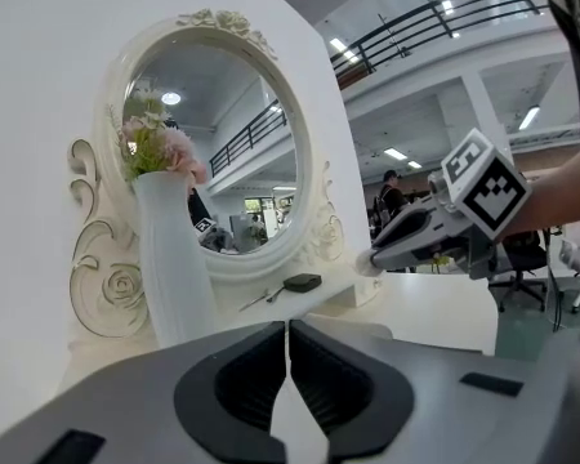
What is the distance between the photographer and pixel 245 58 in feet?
1.437

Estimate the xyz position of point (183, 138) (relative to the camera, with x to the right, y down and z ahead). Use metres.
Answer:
(-0.140, -0.124, 0.223)

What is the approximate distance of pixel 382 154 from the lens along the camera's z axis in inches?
154.40

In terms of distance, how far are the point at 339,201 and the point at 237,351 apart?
1.990ft

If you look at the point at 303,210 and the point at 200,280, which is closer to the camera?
the point at 200,280

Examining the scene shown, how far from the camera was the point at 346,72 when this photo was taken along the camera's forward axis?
8.298 feet

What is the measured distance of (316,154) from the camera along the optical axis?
545 millimetres

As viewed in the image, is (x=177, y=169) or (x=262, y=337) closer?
(x=262, y=337)

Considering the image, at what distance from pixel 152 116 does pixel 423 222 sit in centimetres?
35.4

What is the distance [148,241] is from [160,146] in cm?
11.7

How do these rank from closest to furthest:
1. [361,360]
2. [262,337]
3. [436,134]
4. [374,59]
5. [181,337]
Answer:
1. [361,360]
2. [262,337]
3. [181,337]
4. [374,59]
5. [436,134]

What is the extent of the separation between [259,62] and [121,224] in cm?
55.4

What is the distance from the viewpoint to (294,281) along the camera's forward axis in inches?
16.41

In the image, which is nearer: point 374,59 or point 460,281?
point 460,281

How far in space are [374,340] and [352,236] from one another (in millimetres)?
627

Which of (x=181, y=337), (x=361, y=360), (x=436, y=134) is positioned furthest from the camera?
(x=436, y=134)

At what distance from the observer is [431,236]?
18.3cm

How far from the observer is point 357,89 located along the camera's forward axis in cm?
226.8

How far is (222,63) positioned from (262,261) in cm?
51.9

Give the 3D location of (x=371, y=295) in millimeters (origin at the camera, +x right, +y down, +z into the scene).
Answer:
(222, 173, 490)

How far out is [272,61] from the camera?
1.473 feet

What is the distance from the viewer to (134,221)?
242 millimetres

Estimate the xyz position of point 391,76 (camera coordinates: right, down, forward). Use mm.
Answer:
(1286, -1968, 1907)
